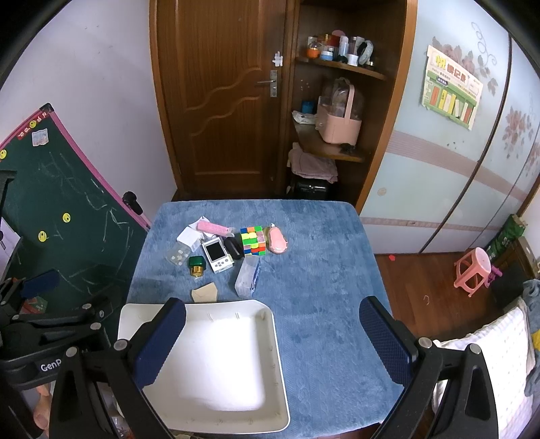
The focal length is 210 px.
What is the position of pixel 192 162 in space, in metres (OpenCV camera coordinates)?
(-0.628, -0.594, 1.462)

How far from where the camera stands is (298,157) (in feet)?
3.925

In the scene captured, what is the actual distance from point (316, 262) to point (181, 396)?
0.451 metres

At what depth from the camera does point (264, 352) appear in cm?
37.8

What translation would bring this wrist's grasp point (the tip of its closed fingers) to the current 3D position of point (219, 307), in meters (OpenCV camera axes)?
(-0.102, 0.093, 0.241)

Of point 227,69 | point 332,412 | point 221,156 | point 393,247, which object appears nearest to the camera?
point 332,412

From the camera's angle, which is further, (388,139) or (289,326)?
(388,139)

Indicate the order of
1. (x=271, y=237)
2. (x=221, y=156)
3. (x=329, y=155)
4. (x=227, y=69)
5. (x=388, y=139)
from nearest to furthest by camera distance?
(x=271, y=237) < (x=388, y=139) < (x=329, y=155) < (x=227, y=69) < (x=221, y=156)

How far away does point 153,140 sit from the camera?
111.1cm

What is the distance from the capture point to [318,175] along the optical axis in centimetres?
113.9

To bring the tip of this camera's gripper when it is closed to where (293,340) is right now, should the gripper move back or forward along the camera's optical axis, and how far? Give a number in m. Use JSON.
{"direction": "forward", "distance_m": 0.268}

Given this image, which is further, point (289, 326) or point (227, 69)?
point (227, 69)

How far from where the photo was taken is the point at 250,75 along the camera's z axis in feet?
3.228

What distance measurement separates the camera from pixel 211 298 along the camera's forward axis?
430mm

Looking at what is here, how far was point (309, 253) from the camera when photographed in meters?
0.540

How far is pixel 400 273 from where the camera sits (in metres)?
1.292

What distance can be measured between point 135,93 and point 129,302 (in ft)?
3.691

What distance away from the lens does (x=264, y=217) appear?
2.021ft

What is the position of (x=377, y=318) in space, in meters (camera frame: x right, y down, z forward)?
(0.051, 0.039, 0.088)

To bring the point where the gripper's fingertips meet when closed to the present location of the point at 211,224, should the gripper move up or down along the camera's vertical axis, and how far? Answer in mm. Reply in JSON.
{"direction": "up", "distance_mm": 75}

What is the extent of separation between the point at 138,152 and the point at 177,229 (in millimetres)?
805

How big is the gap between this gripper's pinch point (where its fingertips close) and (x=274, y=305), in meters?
0.338

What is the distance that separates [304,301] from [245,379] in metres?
0.216

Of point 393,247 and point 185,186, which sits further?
point 185,186

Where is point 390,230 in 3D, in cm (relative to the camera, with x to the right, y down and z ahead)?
(73.7, -5.1, 116.8)

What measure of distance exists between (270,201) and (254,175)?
3.295 feet

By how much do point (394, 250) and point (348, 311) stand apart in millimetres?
1154
